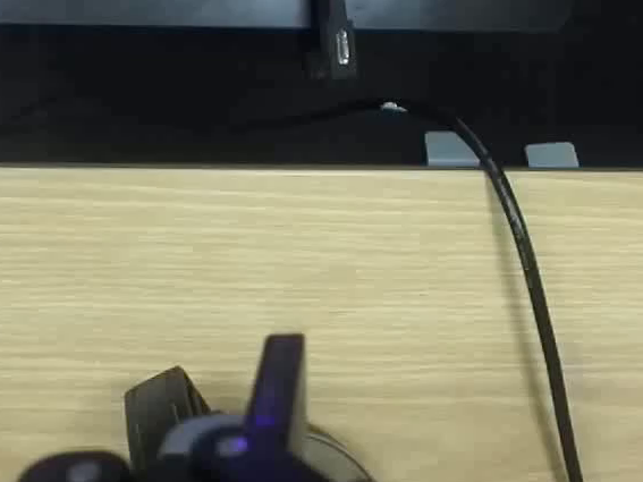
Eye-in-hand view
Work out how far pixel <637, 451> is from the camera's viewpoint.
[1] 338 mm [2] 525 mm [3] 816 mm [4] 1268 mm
2
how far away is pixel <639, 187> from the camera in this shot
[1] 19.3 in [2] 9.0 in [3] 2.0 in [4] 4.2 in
1
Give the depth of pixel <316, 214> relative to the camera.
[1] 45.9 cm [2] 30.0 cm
1
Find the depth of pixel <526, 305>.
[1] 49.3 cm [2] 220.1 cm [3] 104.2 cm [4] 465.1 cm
1
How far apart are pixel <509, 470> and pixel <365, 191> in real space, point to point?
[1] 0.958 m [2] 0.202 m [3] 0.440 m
2
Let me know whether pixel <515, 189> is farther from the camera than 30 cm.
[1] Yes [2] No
1
